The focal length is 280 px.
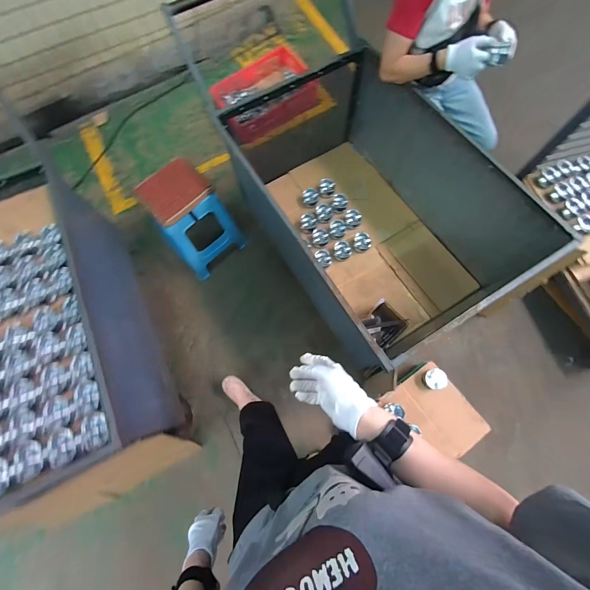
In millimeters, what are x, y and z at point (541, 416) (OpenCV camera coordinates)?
(1120, 551, 1259)

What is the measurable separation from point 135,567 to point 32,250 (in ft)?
4.248

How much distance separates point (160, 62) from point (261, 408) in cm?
243.6

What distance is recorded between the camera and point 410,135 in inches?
47.50

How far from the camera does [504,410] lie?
125.7 centimetres

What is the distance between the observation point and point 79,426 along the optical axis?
0.792 meters

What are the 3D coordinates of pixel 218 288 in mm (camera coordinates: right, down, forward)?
(-429, -37, 1564)

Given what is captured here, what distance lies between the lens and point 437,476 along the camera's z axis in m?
0.344

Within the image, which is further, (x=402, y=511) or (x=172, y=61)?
(x=172, y=61)

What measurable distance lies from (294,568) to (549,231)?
3.682 feet

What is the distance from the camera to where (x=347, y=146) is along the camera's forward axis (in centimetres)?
146.8

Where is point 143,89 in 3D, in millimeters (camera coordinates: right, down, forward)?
(-1104, -1496, 2021)

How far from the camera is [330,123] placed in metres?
1.821

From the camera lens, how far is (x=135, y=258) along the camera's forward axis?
1544 mm

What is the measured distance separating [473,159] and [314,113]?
1.132 m

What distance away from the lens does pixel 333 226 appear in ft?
4.442

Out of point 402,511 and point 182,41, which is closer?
point 402,511

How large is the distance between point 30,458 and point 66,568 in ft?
2.614

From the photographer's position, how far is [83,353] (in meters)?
0.850

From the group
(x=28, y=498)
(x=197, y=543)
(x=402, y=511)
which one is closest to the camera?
(x=402, y=511)

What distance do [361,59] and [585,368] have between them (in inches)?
71.14

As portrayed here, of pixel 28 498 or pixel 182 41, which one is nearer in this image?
pixel 28 498

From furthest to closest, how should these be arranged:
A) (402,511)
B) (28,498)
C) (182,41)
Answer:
1. (182,41)
2. (28,498)
3. (402,511)
